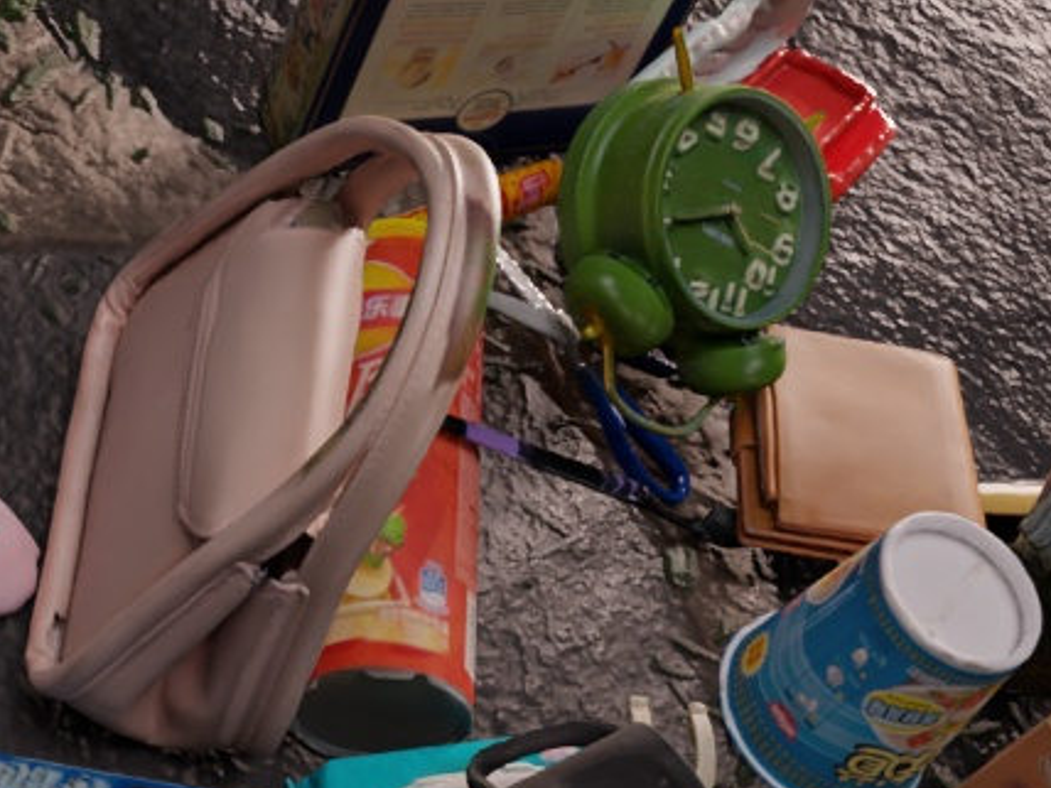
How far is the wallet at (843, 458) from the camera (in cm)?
97.3
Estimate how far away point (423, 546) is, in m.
0.84
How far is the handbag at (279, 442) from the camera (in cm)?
77.6
